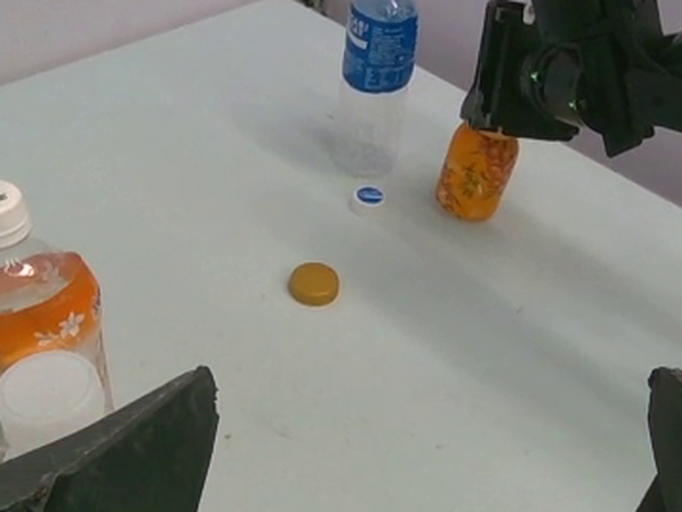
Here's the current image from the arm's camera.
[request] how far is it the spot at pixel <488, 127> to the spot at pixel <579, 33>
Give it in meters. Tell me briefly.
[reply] It's about 0.137m.
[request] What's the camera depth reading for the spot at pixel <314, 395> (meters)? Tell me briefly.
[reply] I'd say 0.532m.
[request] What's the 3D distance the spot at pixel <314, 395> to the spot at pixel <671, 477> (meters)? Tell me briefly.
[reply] Somewhere around 0.419m.
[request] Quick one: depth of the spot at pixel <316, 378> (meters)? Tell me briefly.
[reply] That's 0.544m.
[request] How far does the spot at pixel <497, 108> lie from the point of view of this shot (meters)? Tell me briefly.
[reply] About 0.569m.
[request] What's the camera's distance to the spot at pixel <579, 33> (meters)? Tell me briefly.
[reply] About 0.454m from the camera.
